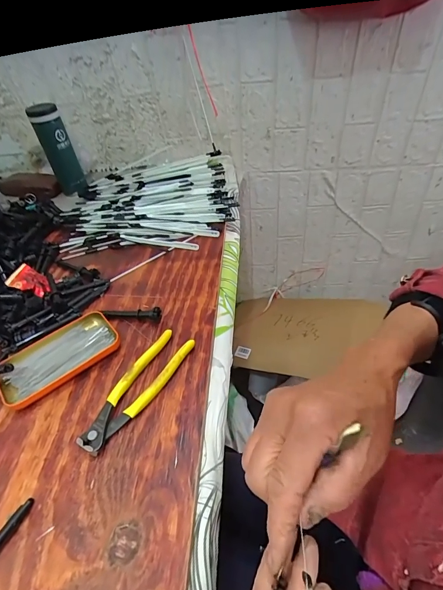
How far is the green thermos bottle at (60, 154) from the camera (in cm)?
74.8
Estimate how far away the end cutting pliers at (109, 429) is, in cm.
39.4
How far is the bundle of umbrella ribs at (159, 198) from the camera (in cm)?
67.0
